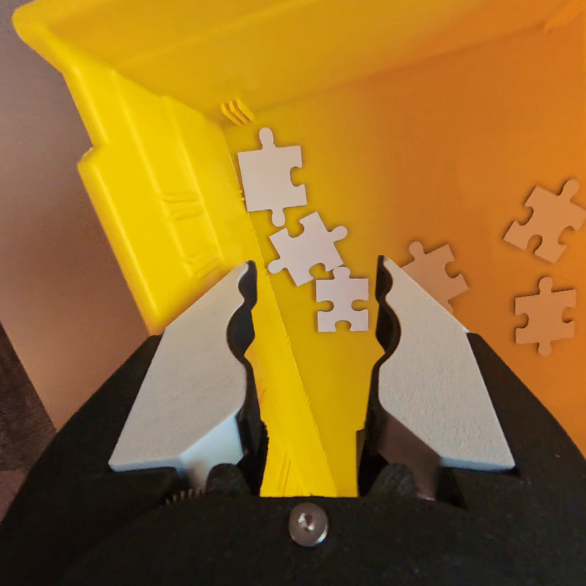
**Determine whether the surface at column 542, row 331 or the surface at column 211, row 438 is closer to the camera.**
surface at column 211, row 438

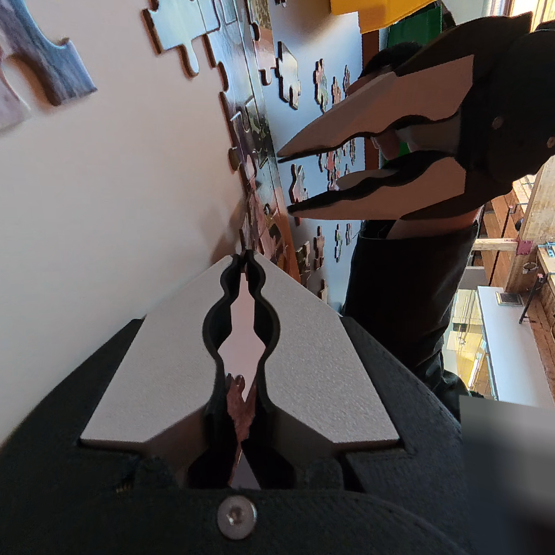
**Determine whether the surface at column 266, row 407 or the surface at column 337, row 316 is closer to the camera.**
surface at column 266, row 407

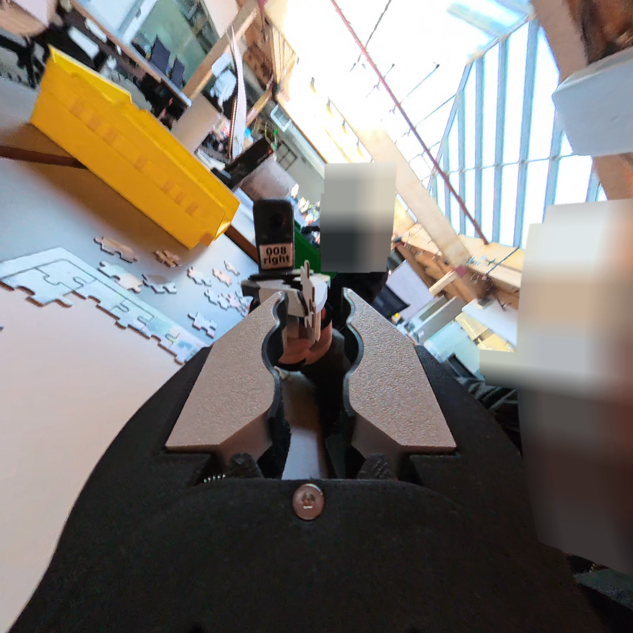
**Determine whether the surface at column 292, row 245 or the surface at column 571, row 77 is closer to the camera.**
surface at column 292, row 245

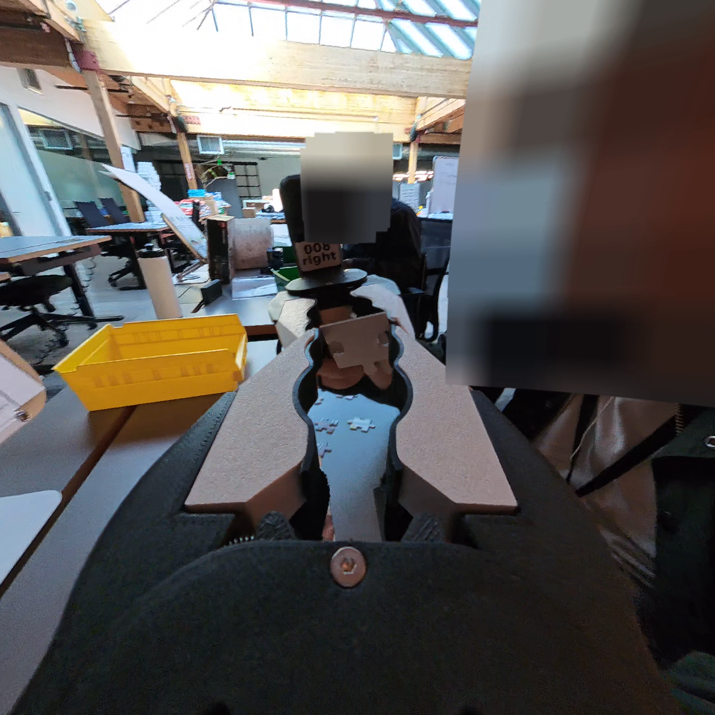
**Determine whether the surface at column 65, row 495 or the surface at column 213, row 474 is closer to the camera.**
surface at column 213, row 474

